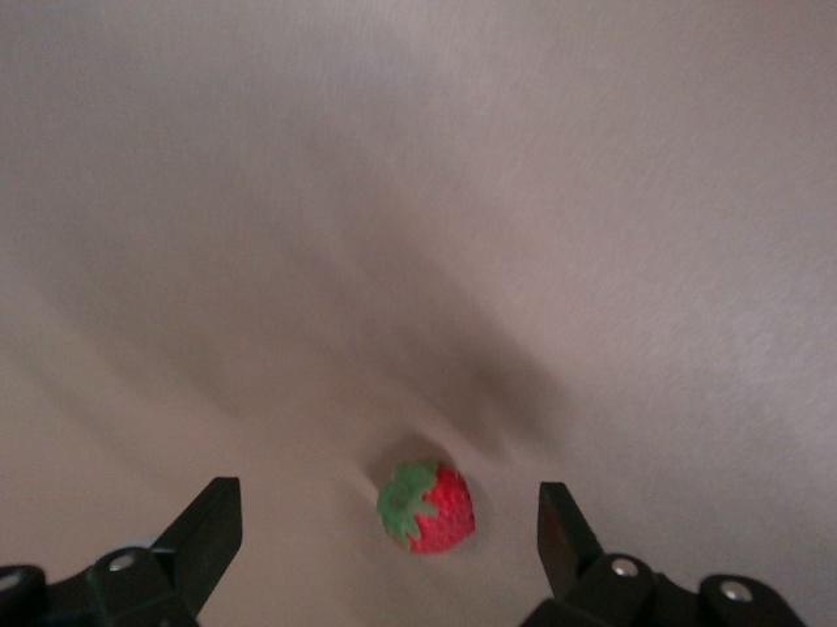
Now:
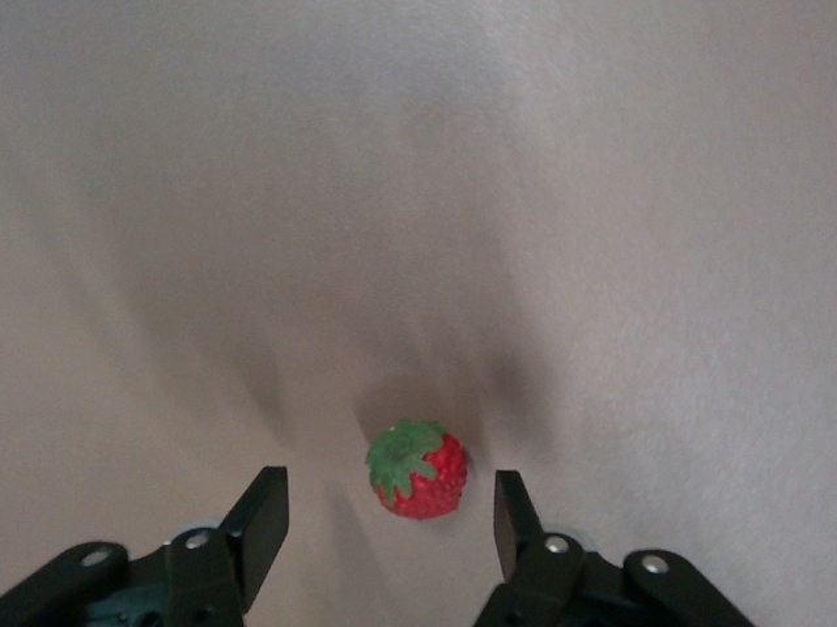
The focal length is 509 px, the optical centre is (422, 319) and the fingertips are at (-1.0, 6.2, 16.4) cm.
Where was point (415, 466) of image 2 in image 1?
[417, 509]
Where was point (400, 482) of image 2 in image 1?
[408, 527]
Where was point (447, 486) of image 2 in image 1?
[453, 516]
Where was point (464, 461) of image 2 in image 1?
[464, 488]
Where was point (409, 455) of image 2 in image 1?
[411, 499]
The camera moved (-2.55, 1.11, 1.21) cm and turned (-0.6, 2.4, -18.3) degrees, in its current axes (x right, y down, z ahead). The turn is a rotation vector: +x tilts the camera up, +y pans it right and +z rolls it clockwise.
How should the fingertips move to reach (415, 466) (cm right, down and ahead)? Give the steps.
Match in image 1: (417, 509)
Lens distortion: small
Corrected for the turn = (417, 509) rotated by (0.6, -2.4, 18.3) degrees = (337, 489)
Disparity in x = 337 − 415 = -78 px
Pixels from centre = 337 − 422 = -85 px
Depth = (focal length × move right − pixels from centre × move ahead) / disparity = (509 × (-2.55) − (-85) × 1.21) / (-78) = (-1297.95 − (-102.85)) / (-78) = -1195.1 / (-78) = 15.3 cm
Right of the camera = (x − centre x) × depth / focal length = (415 − 422) × 15.3 / 509 = -0.2 cm
Down from the camera = (y − centre y) × depth / focal length = (466 − 319) × 15.3 / 509 = 4.4 cm
From the fingertips = (right, down, depth) − fingertips = (-0.2, 4.4, 15.3) − (-1.0, 6.2, 16.4) = (0.8, -1.8, -1.1) cm
If I closed now, would that point be between the fingertips? maybe
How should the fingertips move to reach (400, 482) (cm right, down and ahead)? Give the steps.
Match in image 1: (408, 527)
Lens distortion: small
Corrected for the turn = (408, 527) rotated by (0.6, -2.4, 18.3) degrees = (323, 504)
Disparity in x = 323 − 400 = -77 px
Pixels from centre = 323 − 422 = -99 px
Depth = (focal length × move right − pixels from centre × move ahead) / disparity = (509 × (-2.55) − (-99) × 1.21) / (-77) = (-1297.95 − (-119.79)) / (-77) = -1178.16 / (-77) = 15.3 cm
Right of the camera = (x − centre x) × depth / focal length = (400 − 422) × 15.3 / 509 = -0.7 cm
Down from the camera = (y − centre y) × depth / focal length = (482 − 319) × 15.3 / 509 = 4.9 cm
From the fingertips = (right, down, depth) − fingertips = (-0.7, 4.9, 15.3) − (-1.0, 6.2, 16.4) = (0.3, -1.3, -1.1) cm
If I closed now, would that point be between the fingertips? maybe
